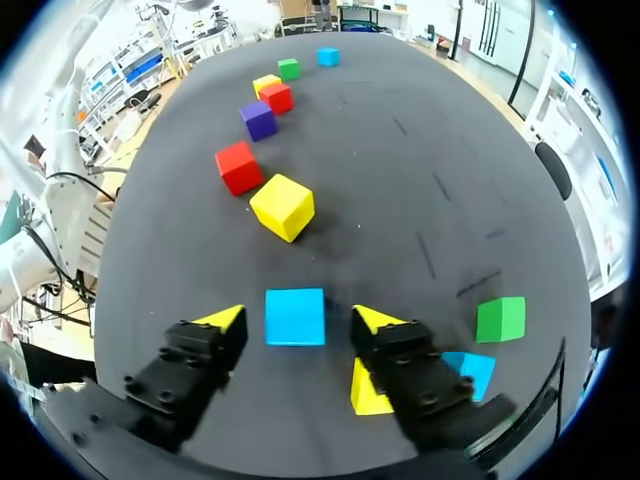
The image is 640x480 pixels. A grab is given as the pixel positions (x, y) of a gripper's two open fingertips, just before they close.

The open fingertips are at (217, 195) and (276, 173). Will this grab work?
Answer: Yes

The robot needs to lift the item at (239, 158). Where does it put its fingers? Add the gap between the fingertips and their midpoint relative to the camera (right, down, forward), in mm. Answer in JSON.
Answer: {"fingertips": [[217, 187], [268, 161]], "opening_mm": 51, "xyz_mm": [-57, -52, 177]}

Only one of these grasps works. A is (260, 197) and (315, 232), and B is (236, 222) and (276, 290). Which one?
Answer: A

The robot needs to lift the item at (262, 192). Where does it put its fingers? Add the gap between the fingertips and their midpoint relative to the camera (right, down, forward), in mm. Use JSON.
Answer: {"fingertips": [[254, 189], [323, 246]], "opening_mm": 76, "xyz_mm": [-15, -13, 154]}

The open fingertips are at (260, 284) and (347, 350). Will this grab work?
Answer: Yes

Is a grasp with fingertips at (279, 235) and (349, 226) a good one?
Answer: No

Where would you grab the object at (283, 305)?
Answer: [[259, 318], [343, 318]]

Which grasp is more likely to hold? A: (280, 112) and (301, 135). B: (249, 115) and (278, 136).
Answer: B

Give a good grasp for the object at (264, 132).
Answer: [[238, 135], [281, 117]]

